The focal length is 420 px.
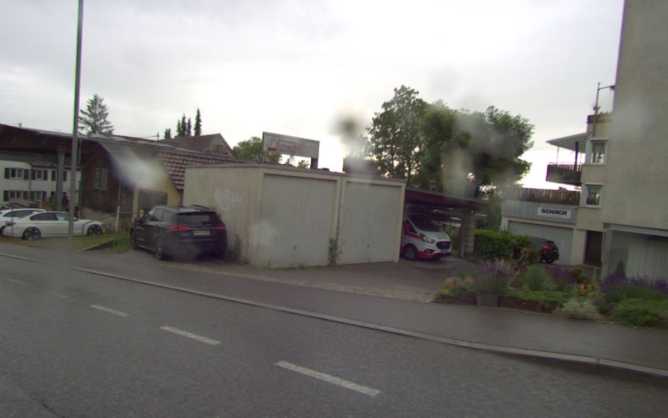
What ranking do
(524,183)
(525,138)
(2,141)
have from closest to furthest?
(525,138) < (524,183) < (2,141)

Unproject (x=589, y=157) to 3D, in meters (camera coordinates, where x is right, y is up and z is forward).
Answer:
(15.69, 3.12, 26.72)

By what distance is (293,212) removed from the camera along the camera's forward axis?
1212 centimetres

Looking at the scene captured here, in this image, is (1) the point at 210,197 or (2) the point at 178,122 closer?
(1) the point at 210,197

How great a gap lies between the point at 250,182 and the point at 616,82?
9205mm

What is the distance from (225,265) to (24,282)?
4536 millimetres

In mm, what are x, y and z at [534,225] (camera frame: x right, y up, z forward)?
(13611, -1069, 29388)

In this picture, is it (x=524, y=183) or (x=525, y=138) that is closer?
(x=525, y=138)

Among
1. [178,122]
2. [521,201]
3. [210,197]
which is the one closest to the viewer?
[210,197]

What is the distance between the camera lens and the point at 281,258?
39.5ft

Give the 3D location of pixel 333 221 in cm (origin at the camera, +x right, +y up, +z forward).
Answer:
(-3, -40, 1308)

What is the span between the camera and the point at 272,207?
11637 millimetres

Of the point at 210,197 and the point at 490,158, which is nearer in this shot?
the point at 210,197

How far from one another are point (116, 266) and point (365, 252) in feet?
24.9

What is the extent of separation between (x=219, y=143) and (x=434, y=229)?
2564cm

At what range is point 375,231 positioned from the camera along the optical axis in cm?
1437

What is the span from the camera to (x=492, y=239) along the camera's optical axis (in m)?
20.1

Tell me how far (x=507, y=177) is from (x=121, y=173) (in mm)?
19135

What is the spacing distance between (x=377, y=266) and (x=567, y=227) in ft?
63.3

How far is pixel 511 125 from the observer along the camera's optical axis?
18683mm

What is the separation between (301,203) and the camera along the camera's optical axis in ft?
40.4

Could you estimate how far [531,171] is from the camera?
18747 millimetres

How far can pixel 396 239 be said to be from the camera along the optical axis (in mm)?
15027
